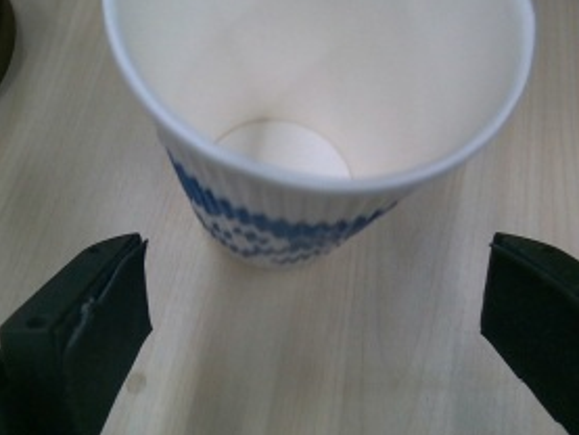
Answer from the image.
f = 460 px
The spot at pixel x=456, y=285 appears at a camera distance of 0.163 meters.
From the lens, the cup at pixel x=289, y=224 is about 0.091 meters away.
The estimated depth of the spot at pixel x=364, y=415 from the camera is 0.142 meters.
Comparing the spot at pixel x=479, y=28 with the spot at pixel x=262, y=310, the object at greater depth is the spot at pixel x=262, y=310.
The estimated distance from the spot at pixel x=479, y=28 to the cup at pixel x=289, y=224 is 0.058 meters.
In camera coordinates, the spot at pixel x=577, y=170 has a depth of 0.191 meters.
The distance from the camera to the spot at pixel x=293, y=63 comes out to 0.145 meters.
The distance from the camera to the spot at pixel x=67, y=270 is 0.081 meters.
